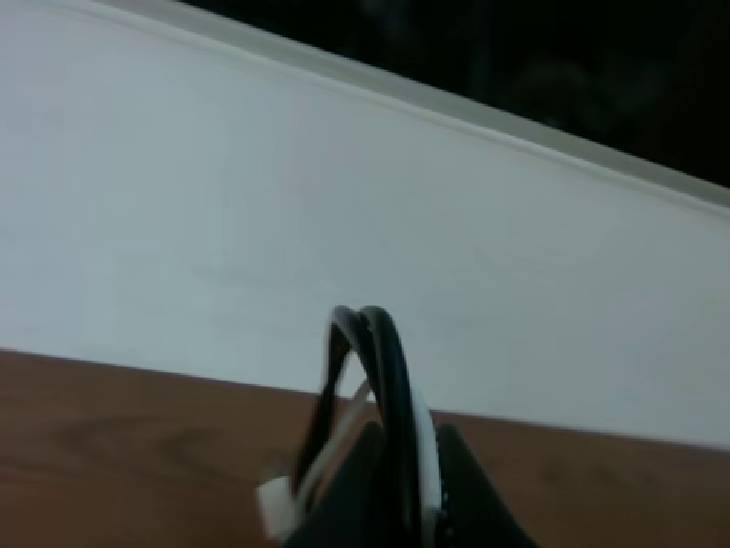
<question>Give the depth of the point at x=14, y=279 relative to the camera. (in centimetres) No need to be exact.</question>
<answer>52 centimetres</answer>
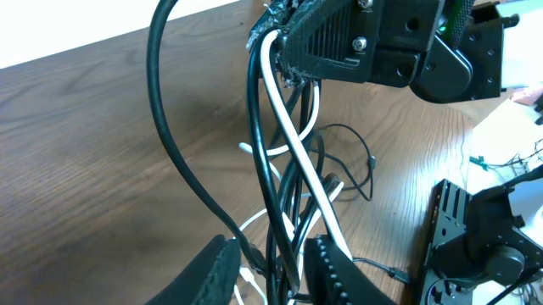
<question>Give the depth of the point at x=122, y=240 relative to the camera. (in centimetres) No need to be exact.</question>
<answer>34 centimetres</answer>
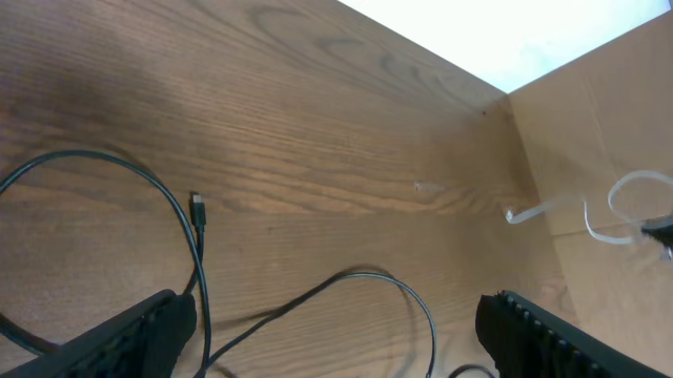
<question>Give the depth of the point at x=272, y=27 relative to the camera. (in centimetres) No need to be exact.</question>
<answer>43 centimetres</answer>
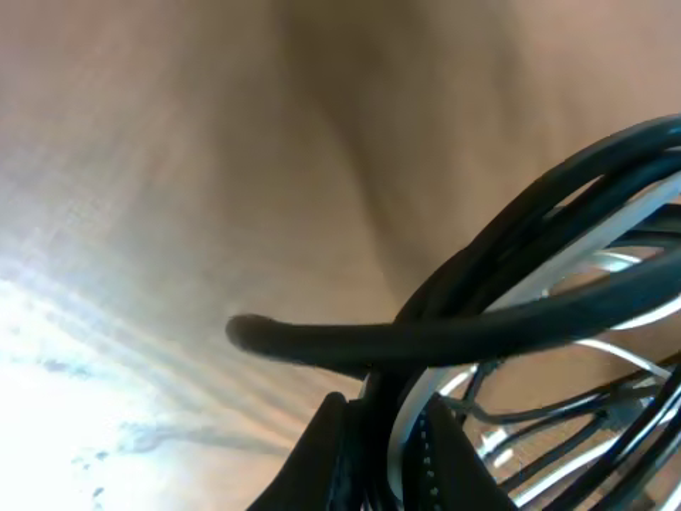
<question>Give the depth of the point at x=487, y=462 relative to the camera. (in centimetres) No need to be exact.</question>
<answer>27 centimetres</answer>
